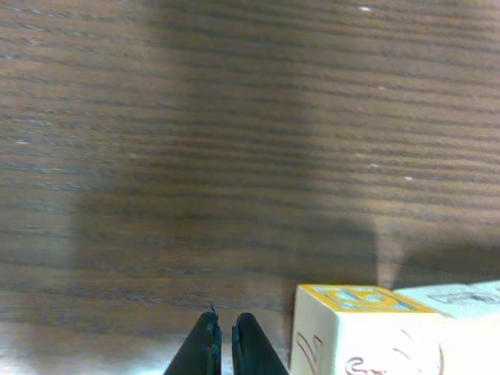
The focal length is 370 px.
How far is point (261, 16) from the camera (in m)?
0.114
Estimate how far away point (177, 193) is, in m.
0.111
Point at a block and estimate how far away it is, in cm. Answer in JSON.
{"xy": [365, 339], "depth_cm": 9.0}
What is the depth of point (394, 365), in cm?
9.2
